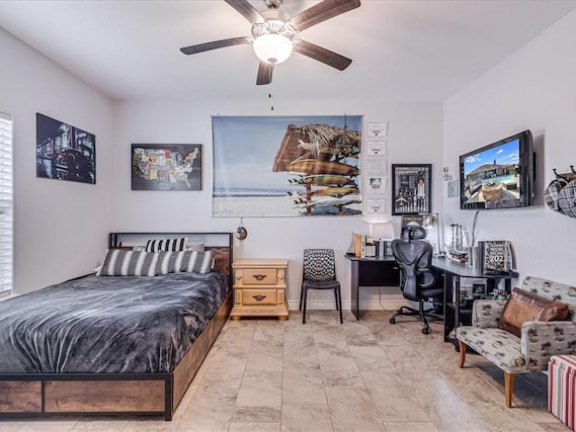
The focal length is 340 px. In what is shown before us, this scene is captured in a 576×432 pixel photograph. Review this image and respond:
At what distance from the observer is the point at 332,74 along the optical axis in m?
3.54

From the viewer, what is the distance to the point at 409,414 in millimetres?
2156

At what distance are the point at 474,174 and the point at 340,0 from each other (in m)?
2.48

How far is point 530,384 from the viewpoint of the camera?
253 cm

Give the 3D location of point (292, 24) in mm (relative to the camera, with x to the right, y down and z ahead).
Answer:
(25, -1189, 2084)

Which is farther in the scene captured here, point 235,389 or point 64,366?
point 235,389

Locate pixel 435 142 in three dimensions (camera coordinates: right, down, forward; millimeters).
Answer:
(1989, -995, 4495)

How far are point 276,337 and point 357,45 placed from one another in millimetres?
2905

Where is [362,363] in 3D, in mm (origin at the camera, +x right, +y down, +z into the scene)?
(647, 1278, 2894)

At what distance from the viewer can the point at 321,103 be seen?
4.44 m

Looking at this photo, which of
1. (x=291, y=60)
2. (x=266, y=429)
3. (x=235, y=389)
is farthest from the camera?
(x=291, y=60)

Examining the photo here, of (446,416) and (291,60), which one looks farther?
(291,60)

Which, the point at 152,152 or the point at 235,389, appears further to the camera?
the point at 152,152

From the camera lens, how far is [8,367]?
2.10 metres

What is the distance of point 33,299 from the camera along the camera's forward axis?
2672 mm

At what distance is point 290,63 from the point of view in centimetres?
328

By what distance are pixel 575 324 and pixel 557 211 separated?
2.53ft

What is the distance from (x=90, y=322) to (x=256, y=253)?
97.1 inches

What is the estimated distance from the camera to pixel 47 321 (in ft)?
7.12

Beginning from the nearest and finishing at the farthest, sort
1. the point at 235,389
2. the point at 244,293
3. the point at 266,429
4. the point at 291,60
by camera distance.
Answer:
1. the point at 266,429
2. the point at 235,389
3. the point at 291,60
4. the point at 244,293

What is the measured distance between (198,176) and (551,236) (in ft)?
12.4

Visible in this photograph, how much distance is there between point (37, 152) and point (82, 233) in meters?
1.04

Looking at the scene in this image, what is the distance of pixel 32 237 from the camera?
121 inches
